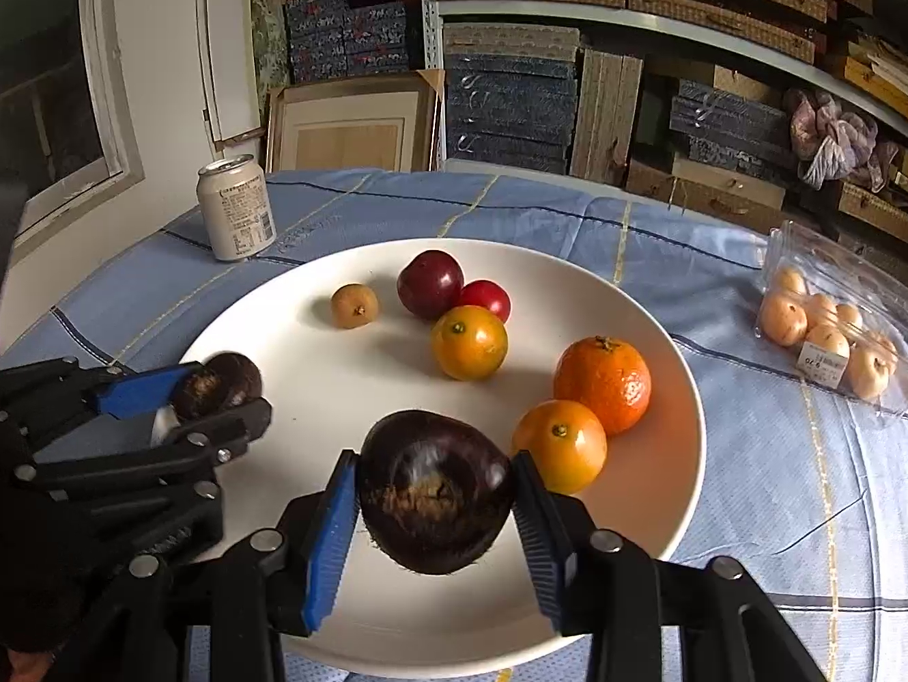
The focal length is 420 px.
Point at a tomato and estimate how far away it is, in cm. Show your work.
Location: (487, 294)
Edges: (463, 289), (511, 307)
Span in pixels = √((511 - 463)² + (307 - 289)²) = 51 px
Actual span ≈ 2.9 cm
Distance from the camera = focal length × actual span / span in pixels = 420 × 2.9 / 51 = 23.9 cm
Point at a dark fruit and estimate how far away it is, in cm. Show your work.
Location: (434, 482)
Edges: (356, 468), (506, 518)
Span in pixels = √((506 - 356)² + (518 - 468)²) = 158 px
Actual span ≈ 4.3 cm
Distance from the camera = focal length × actual span / span in pixels = 420 × 4.3 / 158 = 11.4 cm
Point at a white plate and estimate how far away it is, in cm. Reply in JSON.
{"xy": [396, 621], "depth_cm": 12.4}
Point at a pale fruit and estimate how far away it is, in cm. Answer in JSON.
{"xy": [783, 319], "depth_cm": 23.0}
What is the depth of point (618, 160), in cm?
103.1
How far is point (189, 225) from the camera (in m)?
0.423
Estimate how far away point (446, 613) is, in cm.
12.8
